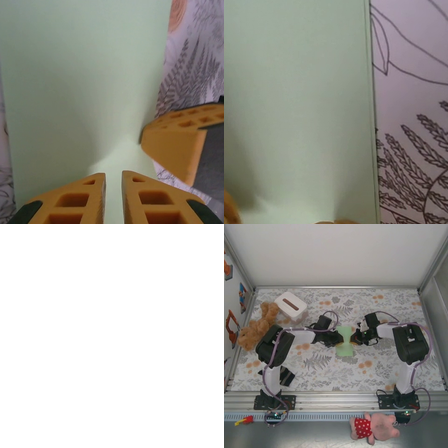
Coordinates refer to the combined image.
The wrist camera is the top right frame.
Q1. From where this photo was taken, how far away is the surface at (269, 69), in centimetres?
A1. The camera is 9.1cm from the surface at (269, 69).

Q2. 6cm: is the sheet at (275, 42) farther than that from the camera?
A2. Yes.

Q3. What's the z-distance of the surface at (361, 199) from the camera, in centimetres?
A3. About 8.1cm from the camera.

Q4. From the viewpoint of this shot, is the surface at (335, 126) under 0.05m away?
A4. No.

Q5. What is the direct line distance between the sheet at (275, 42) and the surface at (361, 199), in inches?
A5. It comes to 1.8in.

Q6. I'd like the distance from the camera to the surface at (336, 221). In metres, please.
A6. I'd estimate 0.089m.

